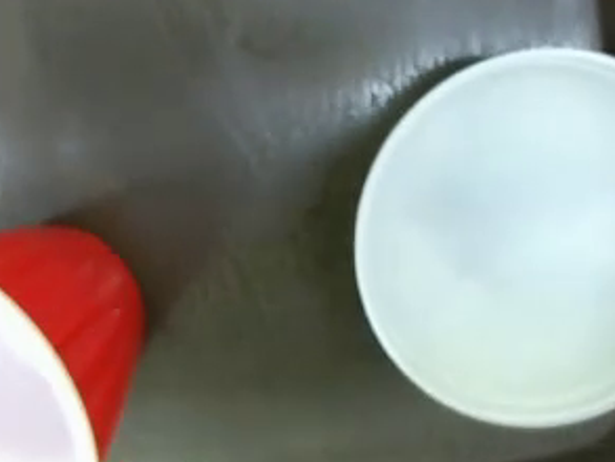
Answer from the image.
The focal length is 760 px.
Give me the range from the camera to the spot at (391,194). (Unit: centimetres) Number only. 25.3
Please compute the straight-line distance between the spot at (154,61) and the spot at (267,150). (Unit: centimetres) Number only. 4.9
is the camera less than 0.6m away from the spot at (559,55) Yes
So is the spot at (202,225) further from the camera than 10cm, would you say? Yes
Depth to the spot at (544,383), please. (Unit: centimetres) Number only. 25.6
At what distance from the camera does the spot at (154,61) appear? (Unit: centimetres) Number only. 24.8
